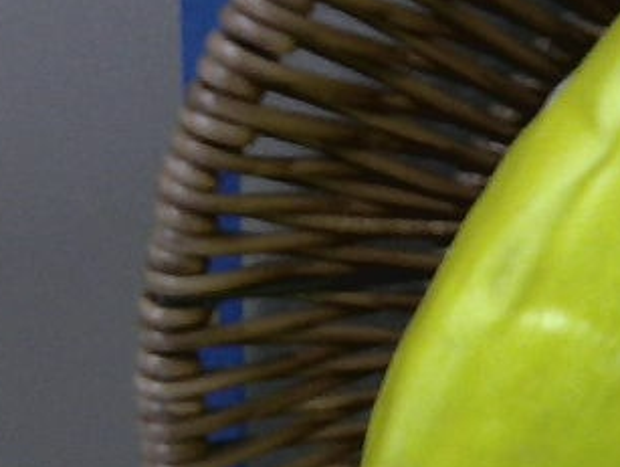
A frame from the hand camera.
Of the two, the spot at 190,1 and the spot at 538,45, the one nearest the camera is the spot at 538,45.
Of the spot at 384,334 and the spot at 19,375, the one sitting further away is the spot at 19,375.
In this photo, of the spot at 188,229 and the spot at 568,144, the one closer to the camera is the spot at 568,144.
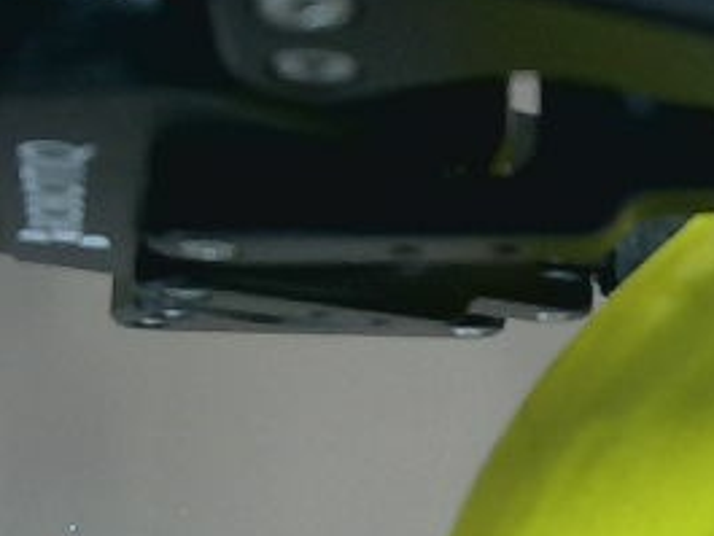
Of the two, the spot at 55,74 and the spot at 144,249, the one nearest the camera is the spot at 55,74.
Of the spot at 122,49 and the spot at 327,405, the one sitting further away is the spot at 327,405.
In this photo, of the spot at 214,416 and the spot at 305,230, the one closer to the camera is the spot at 305,230.
